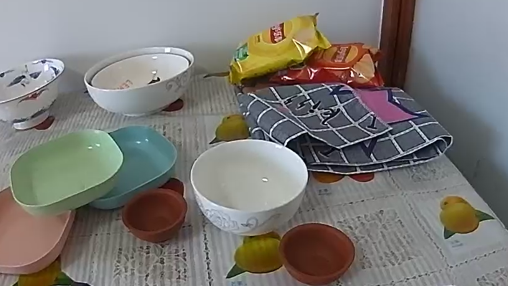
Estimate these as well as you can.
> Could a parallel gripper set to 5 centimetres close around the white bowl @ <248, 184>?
nope
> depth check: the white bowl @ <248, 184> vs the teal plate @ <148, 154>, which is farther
the teal plate
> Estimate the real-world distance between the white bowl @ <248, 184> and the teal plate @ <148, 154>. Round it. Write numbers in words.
seventeen centimetres
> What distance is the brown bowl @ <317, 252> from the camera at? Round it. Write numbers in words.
thirty-eight centimetres
